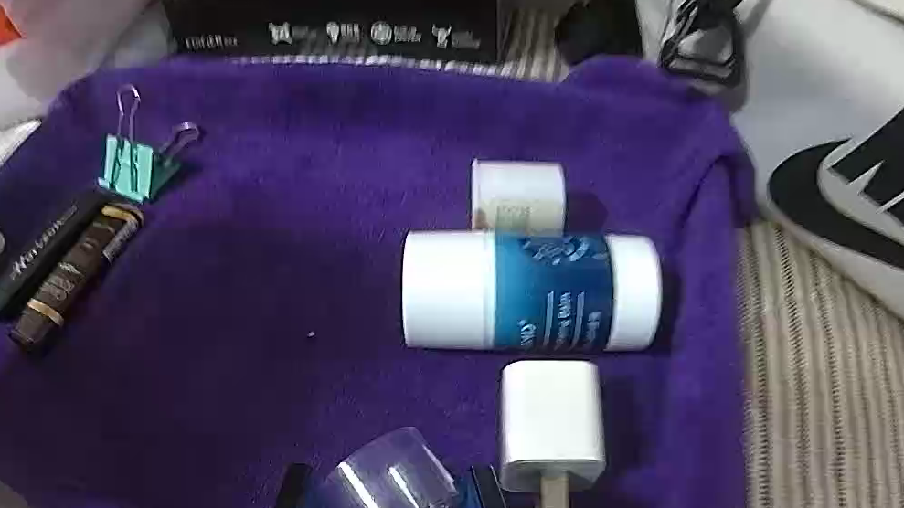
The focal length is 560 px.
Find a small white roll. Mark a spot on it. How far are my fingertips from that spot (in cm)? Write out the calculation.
Where the fingertips would meet: pixel (394, 490), depth ≈ 12.9 cm
Small white roll: pixel (518, 192), depth ≈ 18.3 cm
Ahead = object depth - fingertip depth = 18.3 - 12.9 = 5.4 cm
Right of the fingertips ≈ 4.2 cm
Down from the fingertips ≈ -8.5 cm
Total distance = √(ahead² + right² + down²) = √(5.4² + 4.2² + (-8.5)²) = 10.9 cm
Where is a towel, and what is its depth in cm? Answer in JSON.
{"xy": [270, 311], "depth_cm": 19.9}
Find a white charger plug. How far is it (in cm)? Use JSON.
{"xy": [553, 426], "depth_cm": 13.6}
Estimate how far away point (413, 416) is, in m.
0.170
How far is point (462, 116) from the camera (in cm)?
22.1
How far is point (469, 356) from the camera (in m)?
0.179
